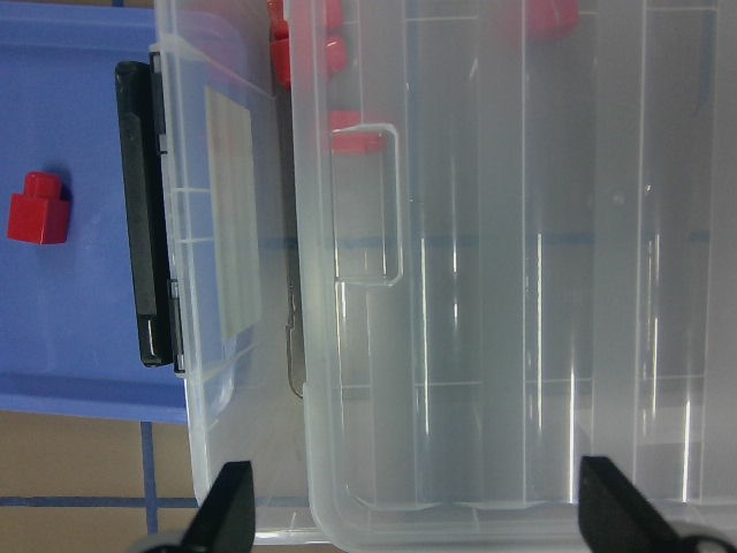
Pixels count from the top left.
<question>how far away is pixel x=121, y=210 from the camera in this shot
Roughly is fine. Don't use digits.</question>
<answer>Forty-six centimetres</answer>
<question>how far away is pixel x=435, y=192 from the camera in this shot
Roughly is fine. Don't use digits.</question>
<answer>Forty-five centimetres</answer>
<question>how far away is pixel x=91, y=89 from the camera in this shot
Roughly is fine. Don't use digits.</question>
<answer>Forty-five centimetres</answer>
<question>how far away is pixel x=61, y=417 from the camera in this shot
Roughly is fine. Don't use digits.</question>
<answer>Forty-nine centimetres</answer>
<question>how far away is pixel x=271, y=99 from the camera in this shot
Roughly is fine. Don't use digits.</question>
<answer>Forty-four centimetres</answer>
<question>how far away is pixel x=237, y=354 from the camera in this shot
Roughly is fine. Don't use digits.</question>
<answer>Thirty-six centimetres</answer>
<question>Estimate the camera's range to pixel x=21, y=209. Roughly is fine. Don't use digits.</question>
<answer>Forty-four centimetres</answer>
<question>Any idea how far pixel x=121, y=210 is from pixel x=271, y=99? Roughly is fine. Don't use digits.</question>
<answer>Sixteen centimetres</answer>
